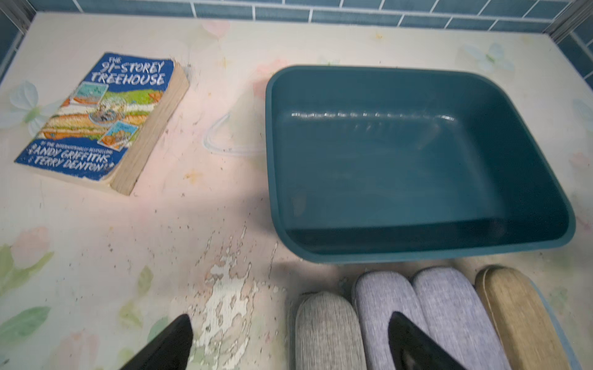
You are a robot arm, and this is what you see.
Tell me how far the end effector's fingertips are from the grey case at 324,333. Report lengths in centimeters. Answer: Around 10.2 centimeters.
